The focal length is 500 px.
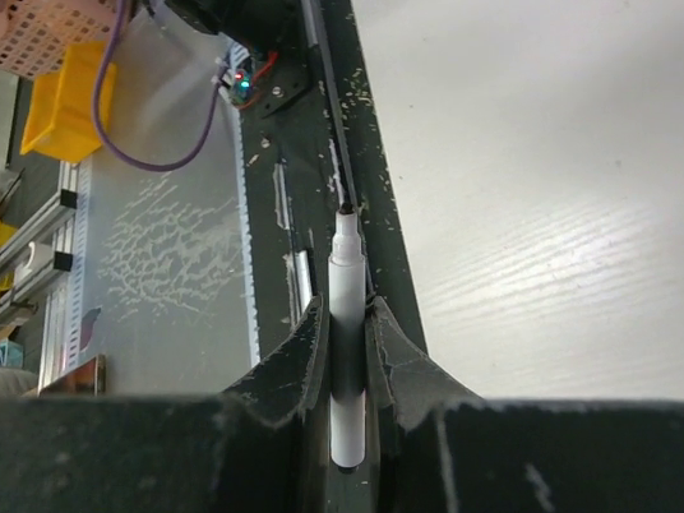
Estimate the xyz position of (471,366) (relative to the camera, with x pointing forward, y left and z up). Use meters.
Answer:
(0.315, -0.082, -0.070)

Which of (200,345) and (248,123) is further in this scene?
(248,123)

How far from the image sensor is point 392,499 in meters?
0.062

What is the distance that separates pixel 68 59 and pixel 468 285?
27.69 inches

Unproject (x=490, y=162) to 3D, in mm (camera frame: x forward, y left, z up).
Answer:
(337, -102, 64)

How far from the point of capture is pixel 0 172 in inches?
152.12

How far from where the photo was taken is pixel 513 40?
346 millimetres

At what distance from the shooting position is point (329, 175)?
434 mm

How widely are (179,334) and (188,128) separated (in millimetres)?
257

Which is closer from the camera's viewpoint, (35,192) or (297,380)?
(297,380)

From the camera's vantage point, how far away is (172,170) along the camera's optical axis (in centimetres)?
61.1

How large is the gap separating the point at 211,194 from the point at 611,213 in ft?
1.313

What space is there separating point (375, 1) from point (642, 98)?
10.39 inches

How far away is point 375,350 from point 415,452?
0.175 feet

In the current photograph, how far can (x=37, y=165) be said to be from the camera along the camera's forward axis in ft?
11.141

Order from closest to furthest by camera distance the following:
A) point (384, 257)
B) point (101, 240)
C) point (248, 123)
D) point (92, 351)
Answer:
point (384, 257)
point (248, 123)
point (92, 351)
point (101, 240)

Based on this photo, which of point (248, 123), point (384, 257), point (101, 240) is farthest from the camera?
point (101, 240)

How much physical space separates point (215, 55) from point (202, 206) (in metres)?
0.204

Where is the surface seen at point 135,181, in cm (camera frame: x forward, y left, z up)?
(67.1, 27.6, 10.0)

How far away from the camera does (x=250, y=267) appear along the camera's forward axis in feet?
1.548

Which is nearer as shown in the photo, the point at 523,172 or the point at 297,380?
the point at 297,380

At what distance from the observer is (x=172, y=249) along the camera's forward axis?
22.39 inches

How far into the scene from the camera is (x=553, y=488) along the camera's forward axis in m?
0.031
